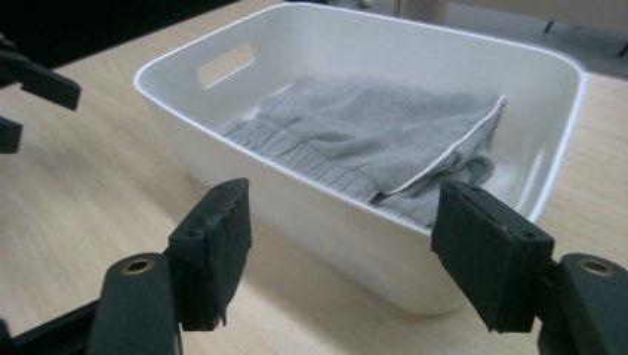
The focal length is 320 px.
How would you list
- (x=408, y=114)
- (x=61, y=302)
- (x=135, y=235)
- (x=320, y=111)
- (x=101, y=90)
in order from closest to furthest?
(x=61, y=302), (x=135, y=235), (x=408, y=114), (x=320, y=111), (x=101, y=90)

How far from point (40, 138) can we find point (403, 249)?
400mm

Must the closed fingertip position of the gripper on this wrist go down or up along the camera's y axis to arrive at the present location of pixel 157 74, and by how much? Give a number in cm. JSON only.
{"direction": "up", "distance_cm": 8.8}

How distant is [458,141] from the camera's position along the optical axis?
8.92 inches

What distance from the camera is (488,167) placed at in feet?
0.76

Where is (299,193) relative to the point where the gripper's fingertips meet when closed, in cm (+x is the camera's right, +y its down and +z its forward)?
(-1.6, 0.2, 5.4)

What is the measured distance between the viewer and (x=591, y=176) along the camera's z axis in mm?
271

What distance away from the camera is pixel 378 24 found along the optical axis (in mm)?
300

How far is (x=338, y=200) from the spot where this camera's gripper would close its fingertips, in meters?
0.03

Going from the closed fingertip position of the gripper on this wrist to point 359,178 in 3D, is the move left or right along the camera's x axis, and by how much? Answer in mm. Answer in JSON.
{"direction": "right", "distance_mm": 23}

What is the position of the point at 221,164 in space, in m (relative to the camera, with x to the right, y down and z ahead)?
(-0.061, -0.008, 0.213)

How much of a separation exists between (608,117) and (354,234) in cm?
33.7

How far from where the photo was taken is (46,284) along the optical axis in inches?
9.01

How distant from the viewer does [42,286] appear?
0.23 metres

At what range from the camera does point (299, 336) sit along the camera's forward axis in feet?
0.64

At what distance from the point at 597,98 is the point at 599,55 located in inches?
85.51

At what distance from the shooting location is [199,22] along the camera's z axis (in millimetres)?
560

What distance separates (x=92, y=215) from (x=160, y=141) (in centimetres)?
9.8

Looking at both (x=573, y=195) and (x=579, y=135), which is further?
(x=579, y=135)

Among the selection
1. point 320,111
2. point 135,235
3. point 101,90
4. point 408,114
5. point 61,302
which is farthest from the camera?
point 101,90

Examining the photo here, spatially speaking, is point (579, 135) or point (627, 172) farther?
point (579, 135)

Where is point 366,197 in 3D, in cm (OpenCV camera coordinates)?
(3.5, 1.4, 21.5)

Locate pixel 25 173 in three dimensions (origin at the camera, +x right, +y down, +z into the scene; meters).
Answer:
(-0.280, -0.003, 0.312)

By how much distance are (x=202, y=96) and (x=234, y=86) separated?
40mm

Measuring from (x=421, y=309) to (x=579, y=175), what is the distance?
201 mm

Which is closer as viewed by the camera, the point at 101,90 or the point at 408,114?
the point at 408,114

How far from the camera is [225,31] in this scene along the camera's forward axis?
11.63 inches
